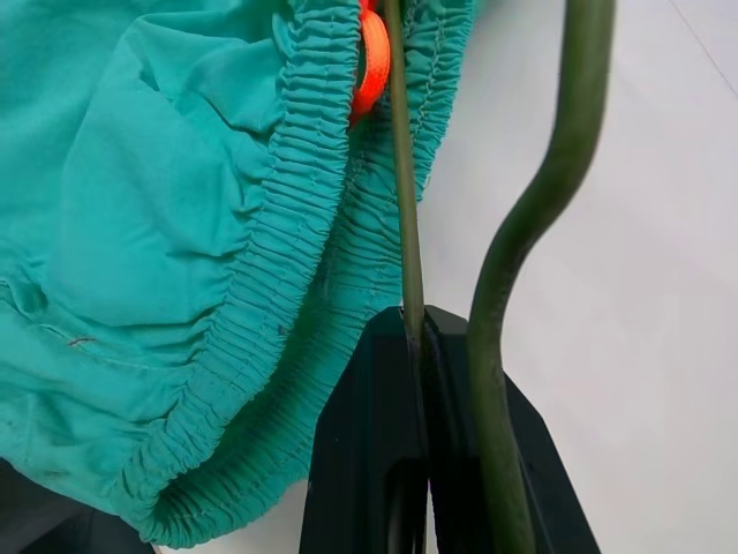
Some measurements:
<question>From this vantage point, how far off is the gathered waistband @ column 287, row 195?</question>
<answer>4 inches.</answer>
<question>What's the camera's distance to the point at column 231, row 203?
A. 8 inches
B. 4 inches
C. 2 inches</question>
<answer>B. 4 inches</answer>
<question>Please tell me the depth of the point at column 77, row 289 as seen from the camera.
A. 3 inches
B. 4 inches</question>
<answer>B. 4 inches</answer>
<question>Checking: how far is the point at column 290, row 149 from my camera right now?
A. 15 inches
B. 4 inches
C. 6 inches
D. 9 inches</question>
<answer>B. 4 inches</answer>
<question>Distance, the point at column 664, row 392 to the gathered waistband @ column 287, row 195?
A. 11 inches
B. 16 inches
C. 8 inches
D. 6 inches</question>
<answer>C. 8 inches</answer>
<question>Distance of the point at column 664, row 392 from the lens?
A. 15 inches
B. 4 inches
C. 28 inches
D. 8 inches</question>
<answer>D. 8 inches</answer>
